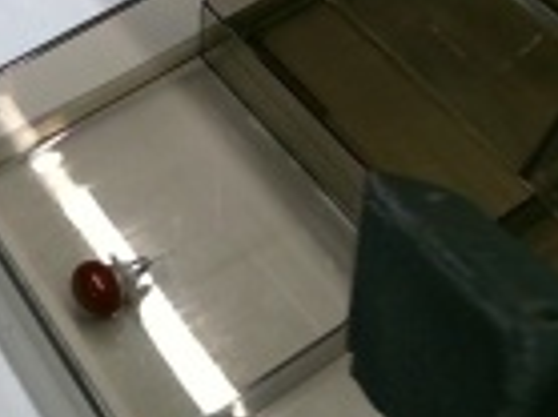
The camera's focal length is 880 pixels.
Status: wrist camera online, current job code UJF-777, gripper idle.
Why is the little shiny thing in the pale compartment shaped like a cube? It's round, not a cube.
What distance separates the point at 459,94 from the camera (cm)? approximately 14.7 cm
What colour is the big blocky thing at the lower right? Dark green
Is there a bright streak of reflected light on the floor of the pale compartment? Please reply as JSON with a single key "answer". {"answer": "yes"}
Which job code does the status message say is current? The current job code is UJF-777.
